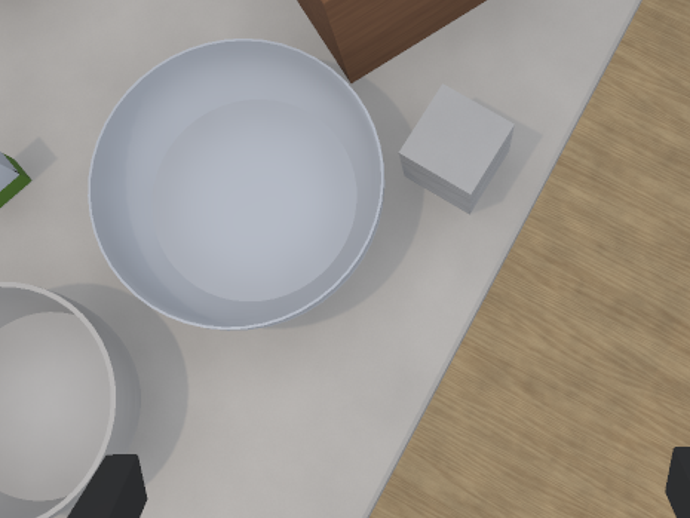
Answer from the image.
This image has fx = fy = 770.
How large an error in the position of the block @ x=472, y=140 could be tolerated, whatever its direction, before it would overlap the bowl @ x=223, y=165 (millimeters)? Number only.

7

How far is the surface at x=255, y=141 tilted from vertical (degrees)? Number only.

90

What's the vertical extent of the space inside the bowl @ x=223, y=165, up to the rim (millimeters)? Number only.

31

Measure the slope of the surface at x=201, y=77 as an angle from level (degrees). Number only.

63

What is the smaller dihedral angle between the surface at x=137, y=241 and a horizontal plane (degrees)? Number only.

50

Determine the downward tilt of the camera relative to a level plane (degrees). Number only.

77

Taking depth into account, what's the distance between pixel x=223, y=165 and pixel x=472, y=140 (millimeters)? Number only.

118

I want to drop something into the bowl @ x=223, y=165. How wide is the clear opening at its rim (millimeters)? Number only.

124

